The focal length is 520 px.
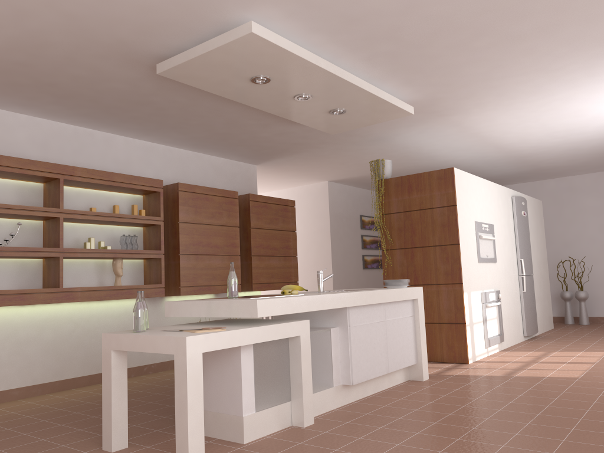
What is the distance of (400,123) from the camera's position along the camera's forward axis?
217 inches

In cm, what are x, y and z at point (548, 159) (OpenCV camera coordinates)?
(359, -97, 760)

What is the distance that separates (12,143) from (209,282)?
2.36 meters

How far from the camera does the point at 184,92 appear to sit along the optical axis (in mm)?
4363

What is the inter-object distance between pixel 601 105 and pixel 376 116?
2.35 meters

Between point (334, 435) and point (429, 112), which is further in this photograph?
point (429, 112)

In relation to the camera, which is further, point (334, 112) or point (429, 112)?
point (429, 112)

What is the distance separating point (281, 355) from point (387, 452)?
2.89 feet

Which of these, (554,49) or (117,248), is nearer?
(554,49)

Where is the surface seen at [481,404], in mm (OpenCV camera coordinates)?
(1220, 1216, 3565)

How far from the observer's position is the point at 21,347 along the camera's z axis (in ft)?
14.8

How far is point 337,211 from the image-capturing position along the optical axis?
862 cm

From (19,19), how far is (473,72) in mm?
3243

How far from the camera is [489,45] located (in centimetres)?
371

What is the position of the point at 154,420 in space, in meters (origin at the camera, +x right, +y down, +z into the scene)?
(-1.00, 1.31, 3.54)

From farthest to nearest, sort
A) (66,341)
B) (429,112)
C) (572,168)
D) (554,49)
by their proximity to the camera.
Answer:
(572,168)
(429,112)
(66,341)
(554,49)

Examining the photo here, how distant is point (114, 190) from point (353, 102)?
2.53 metres

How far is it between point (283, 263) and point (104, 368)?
3.96 meters

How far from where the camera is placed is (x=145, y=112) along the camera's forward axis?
4802 millimetres

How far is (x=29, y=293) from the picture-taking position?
4.26 m

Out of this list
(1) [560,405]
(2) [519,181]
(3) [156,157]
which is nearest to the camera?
(1) [560,405]

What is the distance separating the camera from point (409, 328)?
14.5 ft

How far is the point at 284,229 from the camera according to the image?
6.91m
